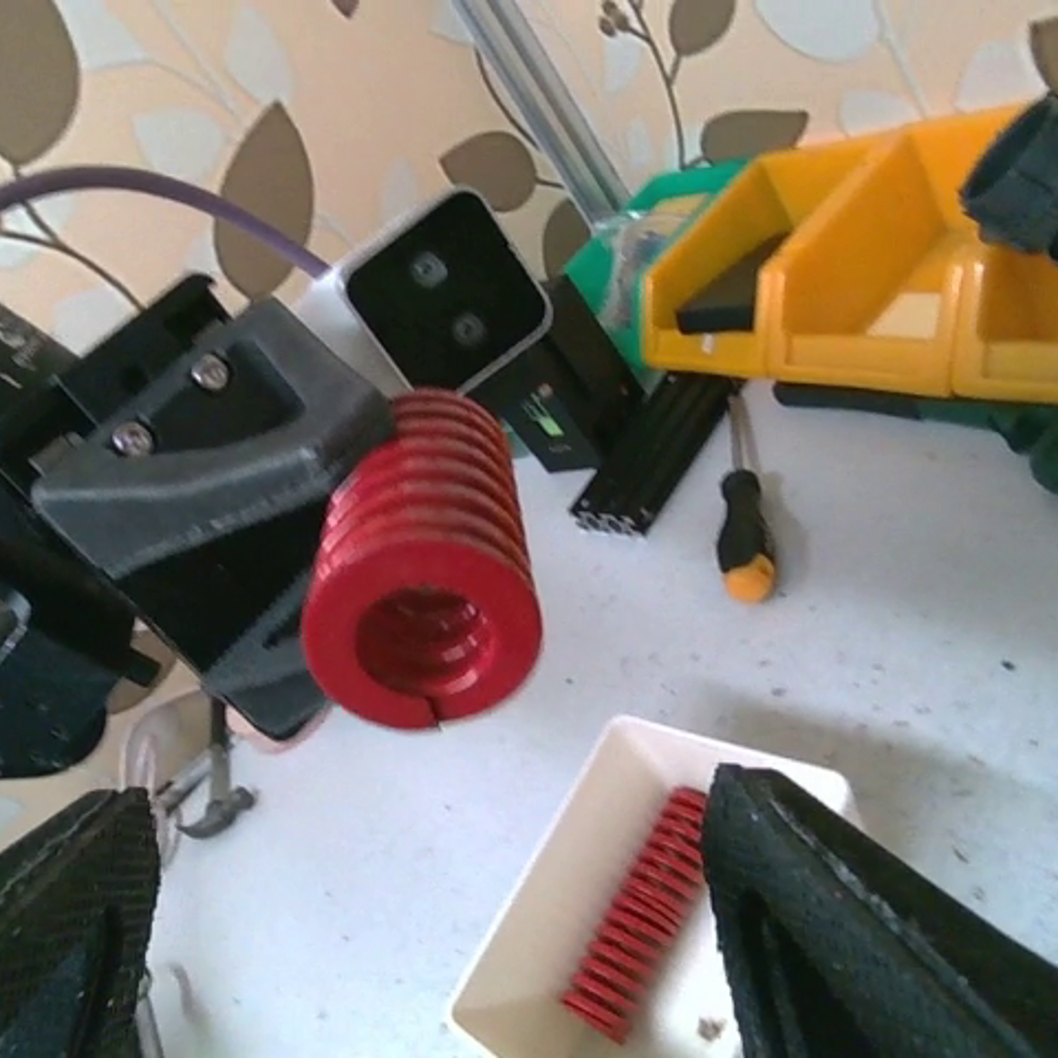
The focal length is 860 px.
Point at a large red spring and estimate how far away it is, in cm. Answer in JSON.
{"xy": [419, 629], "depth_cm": 11.4}
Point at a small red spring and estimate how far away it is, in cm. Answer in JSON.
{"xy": [649, 909], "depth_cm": 35.6}
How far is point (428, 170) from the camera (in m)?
0.751
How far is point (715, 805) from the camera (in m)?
0.092
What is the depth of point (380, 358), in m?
0.214
